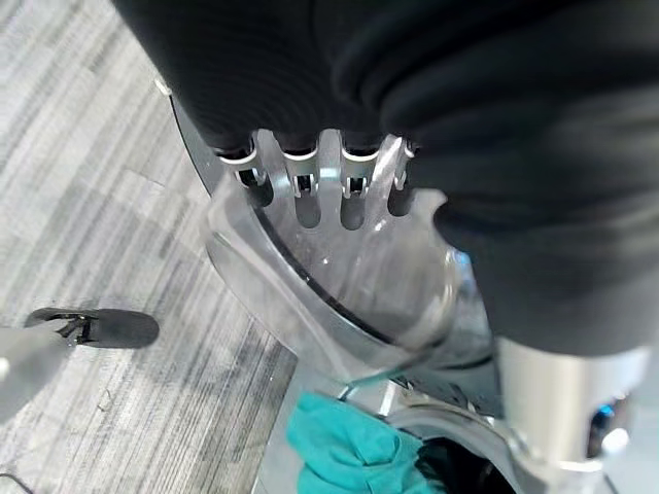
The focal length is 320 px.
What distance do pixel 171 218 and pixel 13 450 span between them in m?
0.43

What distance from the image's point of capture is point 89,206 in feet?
1.75

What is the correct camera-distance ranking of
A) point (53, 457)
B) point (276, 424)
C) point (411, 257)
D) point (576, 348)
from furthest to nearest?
point (276, 424), point (53, 457), point (411, 257), point (576, 348)

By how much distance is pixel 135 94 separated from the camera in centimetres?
56.6

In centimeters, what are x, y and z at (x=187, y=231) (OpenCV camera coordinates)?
(-27.9, -6.6, 60.7)

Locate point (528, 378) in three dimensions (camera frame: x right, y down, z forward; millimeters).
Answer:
(47, 27, 79)

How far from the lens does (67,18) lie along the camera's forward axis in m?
0.52

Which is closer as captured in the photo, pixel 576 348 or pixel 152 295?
pixel 576 348

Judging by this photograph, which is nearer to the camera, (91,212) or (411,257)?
(411,257)

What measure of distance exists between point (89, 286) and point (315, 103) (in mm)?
611

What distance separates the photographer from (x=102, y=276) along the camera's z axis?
54.1 cm

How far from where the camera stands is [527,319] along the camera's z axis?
0.229 feet

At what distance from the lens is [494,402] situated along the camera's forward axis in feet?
1.00

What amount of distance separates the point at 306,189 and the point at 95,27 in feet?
2.13

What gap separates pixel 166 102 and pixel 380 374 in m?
0.60

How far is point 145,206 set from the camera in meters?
0.57

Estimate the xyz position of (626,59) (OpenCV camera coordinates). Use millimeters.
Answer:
(36, -25, 39)

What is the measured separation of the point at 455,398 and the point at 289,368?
44.1 cm

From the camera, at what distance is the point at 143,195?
57.1cm

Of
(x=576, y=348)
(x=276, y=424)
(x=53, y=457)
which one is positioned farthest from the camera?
(x=276, y=424)

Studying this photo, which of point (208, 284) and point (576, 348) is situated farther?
point (208, 284)

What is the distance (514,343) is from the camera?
0.08 meters

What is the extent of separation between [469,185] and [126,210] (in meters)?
0.64
